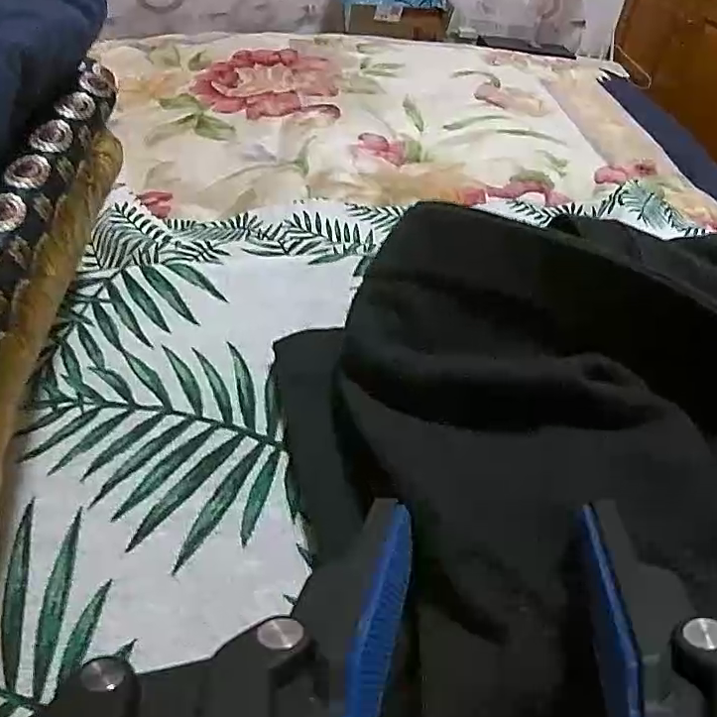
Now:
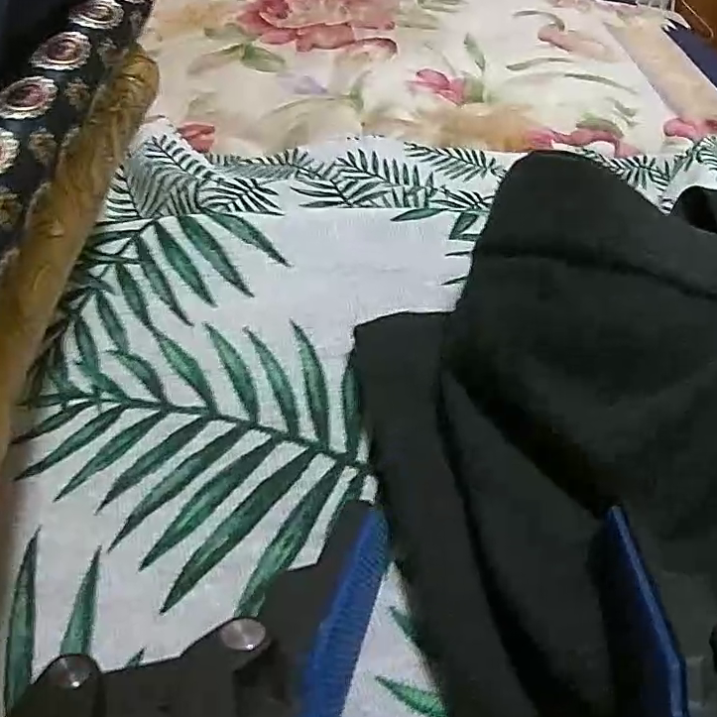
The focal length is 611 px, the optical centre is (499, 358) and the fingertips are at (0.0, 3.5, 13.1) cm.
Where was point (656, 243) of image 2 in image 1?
[520, 264]
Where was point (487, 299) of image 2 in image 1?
[376, 318]
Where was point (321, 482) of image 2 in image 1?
[248, 456]
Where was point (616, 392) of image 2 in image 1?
[499, 391]
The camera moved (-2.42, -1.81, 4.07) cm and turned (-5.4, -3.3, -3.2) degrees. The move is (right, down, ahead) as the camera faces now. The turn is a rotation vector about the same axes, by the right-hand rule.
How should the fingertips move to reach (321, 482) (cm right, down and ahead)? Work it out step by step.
In image 1: (248, 456)
Lens distortion: significant, but it mostly cancels in the depth
Corrected for the turn = (248, 456) rotated by (5.4, 3.3, 3.2) degrees = (287, 383)
Parallax in y = 383 - 482 = -99 px
Pixels from centre = 383 - 358 = 25 px
Depth = (focal length * move down - pixels from centre * move ahead) / parallax = (611 * (-1.81) - 25 * 4.07) / (-99) = (-1105.91 - 101.75) / (-99) = -1207.66 / (-99) = 12.2 cm
Right of the camera ~ -3.7 cm
Down from the camera ~ 2.6 cm
From the fingertips = (right, down, depth) - fingertips = (-3.7, 2.6, 12.2) - (0.0, 3.5, 13.1) = (-3.7, -0.9, -0.9) cm
Would closing now pinch that exact spot? maybe
